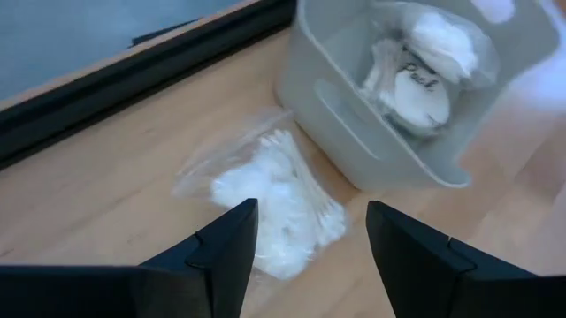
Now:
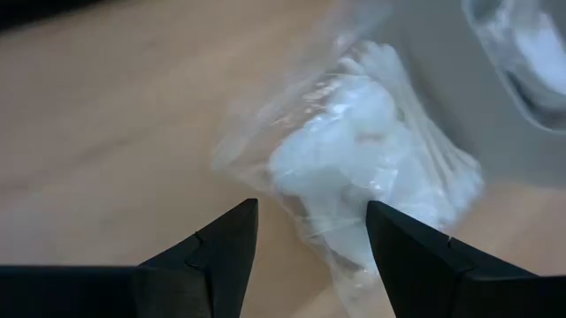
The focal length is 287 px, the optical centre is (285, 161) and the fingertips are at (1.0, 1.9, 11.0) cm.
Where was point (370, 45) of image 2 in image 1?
[276, 130]
